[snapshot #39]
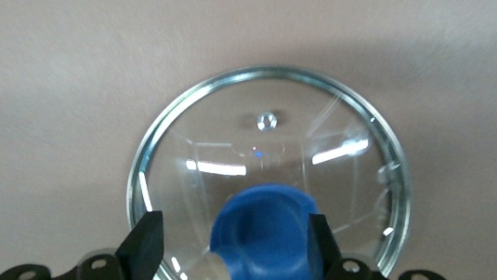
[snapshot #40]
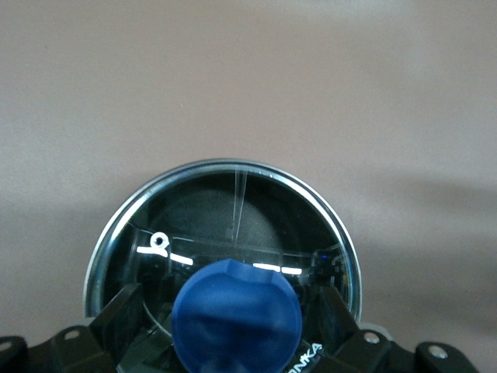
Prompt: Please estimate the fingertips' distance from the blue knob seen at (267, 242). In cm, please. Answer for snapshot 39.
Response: 1.7

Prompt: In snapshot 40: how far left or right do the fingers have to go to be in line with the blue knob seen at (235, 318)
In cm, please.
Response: right: 0.3

